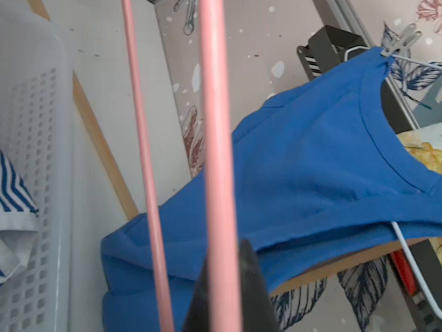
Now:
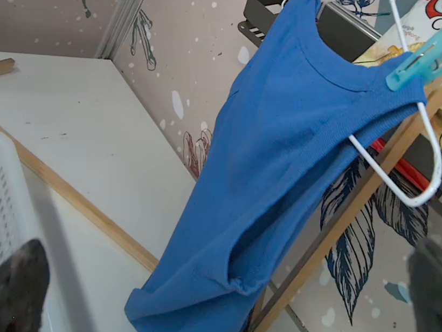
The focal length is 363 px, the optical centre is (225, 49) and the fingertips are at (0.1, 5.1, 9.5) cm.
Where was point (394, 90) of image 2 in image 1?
out of view
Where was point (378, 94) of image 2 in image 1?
[435, 201]
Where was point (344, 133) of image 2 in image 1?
[389, 217]
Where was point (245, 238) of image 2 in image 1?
[256, 251]
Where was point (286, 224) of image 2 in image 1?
[299, 259]
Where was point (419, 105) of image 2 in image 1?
out of view
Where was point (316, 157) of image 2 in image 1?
[353, 221]
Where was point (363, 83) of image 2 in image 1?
[421, 182]
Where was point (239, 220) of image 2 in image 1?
[256, 234]
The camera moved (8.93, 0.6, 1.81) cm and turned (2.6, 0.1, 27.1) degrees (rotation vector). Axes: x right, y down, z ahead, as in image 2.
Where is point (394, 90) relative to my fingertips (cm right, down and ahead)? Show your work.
Match in image 1: out of view, so can't triangulate
Depth ≈ 25.3 cm
Right of the camera ≈ 11.8 cm
Down from the camera ≈ 2.7 cm
Offset = (right, down, depth) − fingertips = (11.8, 2.7, 25.3) − (0.1, 5.1, 9.5) = (11.7, -2.4, 15.8) cm
If I closed now, would that point be between the fingertips? no
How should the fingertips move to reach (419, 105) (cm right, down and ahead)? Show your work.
Match in image 1: out of view, so can't triangulate
Depth ≈ 23.3 cm
Right of the camera ≈ 12.4 cm
Down from the camera ≈ 3.3 cm
Offset = (right, down, depth) − fingertips = (12.4, 3.3, 23.3) − (0.1, 5.1, 9.5) = (12.3, -1.8, 13.8) cm
If I closed now, would that point be between the fingertips? no
